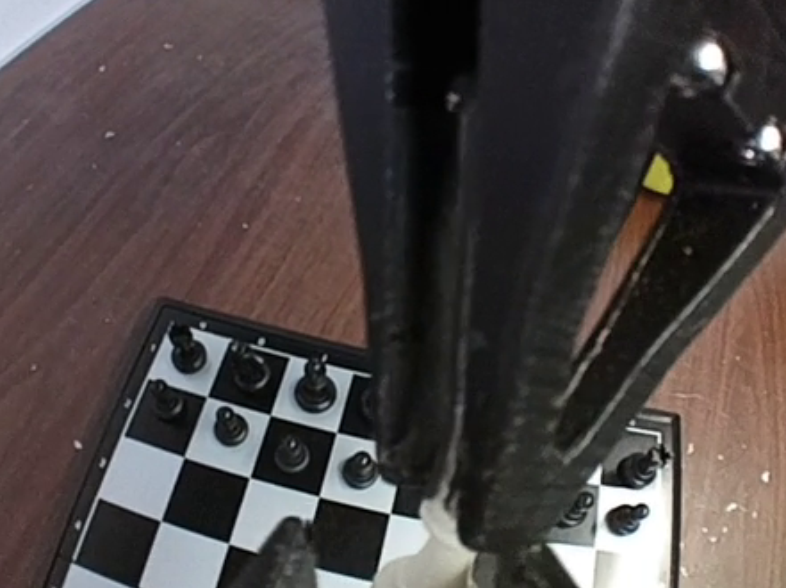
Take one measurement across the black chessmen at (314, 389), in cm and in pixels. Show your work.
Physical size ≈ 2.0 cm
Edges: (306, 368), (322, 410)
Apparent size = sqrt((322 - 306)^2 + (410 - 368)^2) = 45 px
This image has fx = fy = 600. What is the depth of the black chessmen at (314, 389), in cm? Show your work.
Distance = focal length * physical size / apparent size = 600 * 2.0 / 45 = 26.7 cm
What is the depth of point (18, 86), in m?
0.41
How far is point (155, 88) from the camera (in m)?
0.43
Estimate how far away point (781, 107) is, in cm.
6.6
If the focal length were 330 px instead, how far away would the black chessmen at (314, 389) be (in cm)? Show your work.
Distance = focal length * physical size / apparent size = 330 * 2.0 / 45 = 14.7 cm
